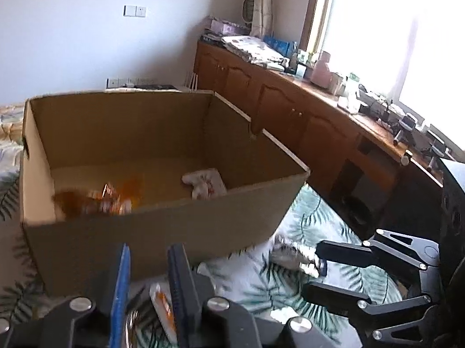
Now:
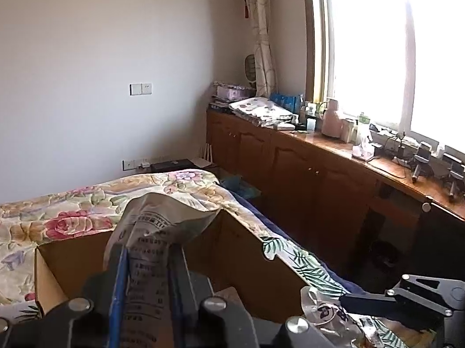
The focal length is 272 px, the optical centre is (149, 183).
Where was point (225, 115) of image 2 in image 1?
[216, 48]
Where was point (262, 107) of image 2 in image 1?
[255, 45]
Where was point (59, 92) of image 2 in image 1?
[52, 6]
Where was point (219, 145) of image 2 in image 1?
[206, 76]
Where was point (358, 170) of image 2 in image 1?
[342, 120]
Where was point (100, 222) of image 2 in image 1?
hidden
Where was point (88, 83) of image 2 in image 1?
[82, 0]
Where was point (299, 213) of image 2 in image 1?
hidden
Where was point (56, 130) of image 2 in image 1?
[44, 43]
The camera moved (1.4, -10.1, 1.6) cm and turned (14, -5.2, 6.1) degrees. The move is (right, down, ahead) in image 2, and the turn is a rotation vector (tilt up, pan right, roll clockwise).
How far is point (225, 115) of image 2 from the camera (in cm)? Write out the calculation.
Match in image 1: (216, 48)
Lens distortion: too large to triangulate
Estimated depth ≈ 200.7 cm
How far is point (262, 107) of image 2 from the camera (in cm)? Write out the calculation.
Match in image 1: (255, 45)
Lens distortion: too large to triangulate
Estimated depth ≈ 174.6 cm
